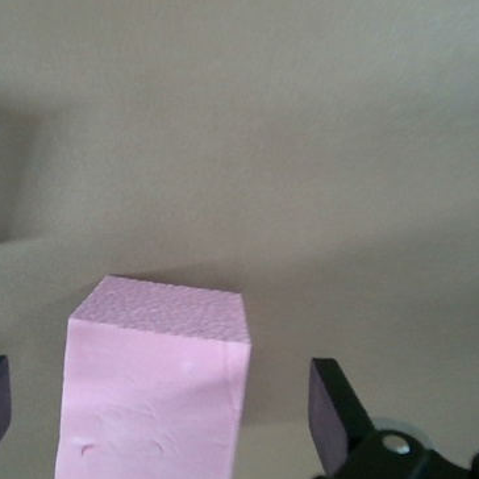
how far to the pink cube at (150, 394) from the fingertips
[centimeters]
0.7 cm.

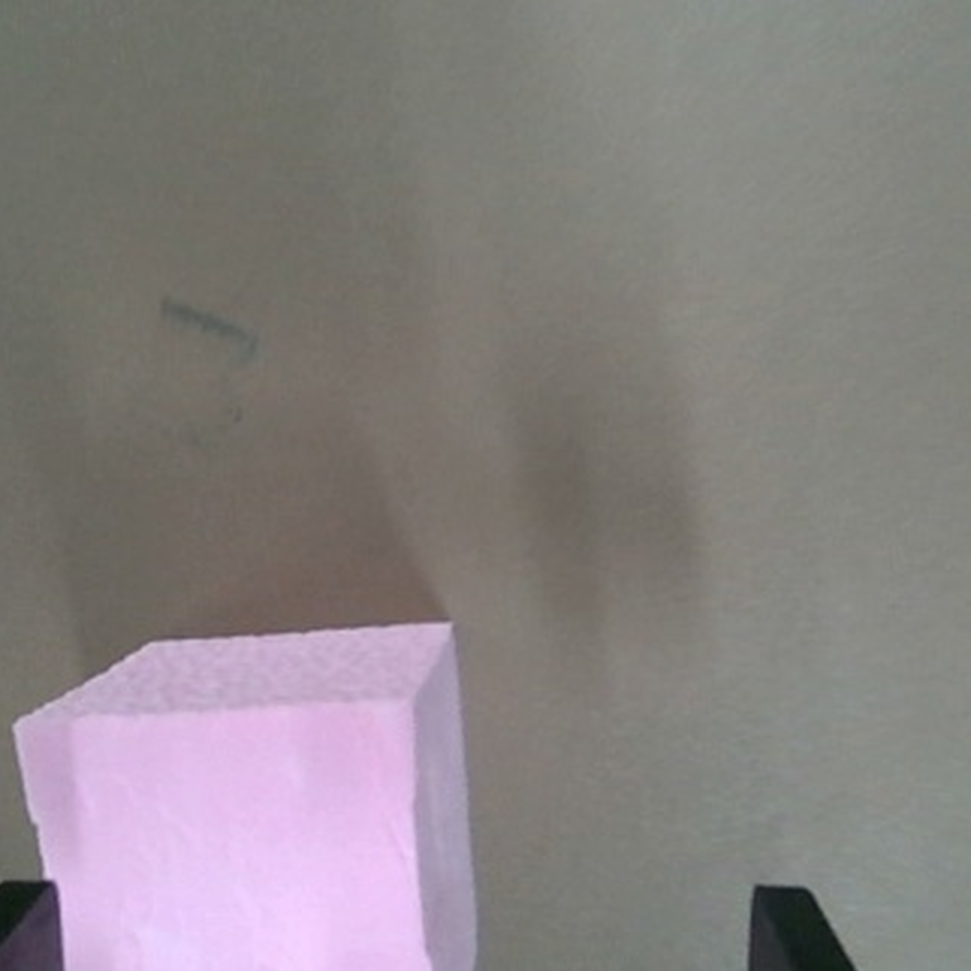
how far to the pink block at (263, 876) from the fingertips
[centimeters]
2.3 cm.

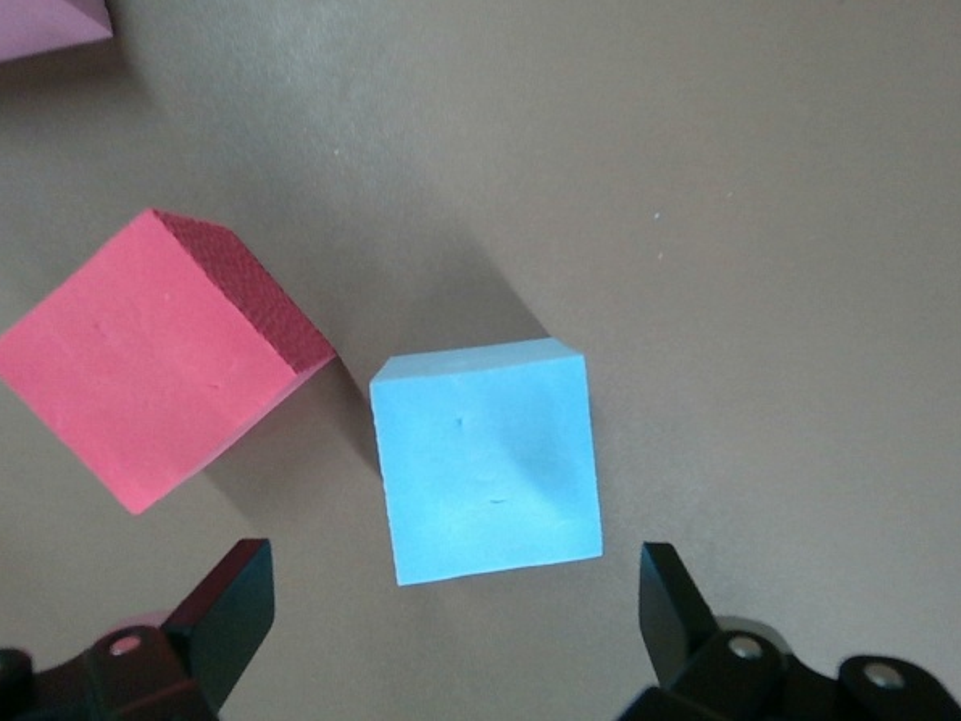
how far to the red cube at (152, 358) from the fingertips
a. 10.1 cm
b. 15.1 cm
a.

